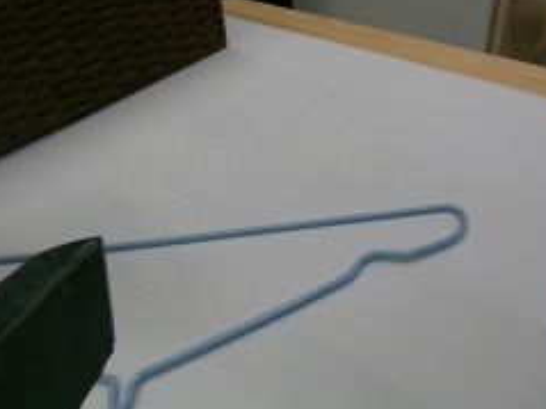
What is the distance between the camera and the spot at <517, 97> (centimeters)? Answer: About 39.9 cm.
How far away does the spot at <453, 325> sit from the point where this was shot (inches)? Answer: About 9.5 in.
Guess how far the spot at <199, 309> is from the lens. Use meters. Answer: About 0.270 m.
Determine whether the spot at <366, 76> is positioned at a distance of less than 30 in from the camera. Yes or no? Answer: Yes.
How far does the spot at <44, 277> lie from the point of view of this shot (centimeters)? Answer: About 7.6 cm.
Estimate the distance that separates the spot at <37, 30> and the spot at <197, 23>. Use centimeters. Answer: About 15.7 cm.
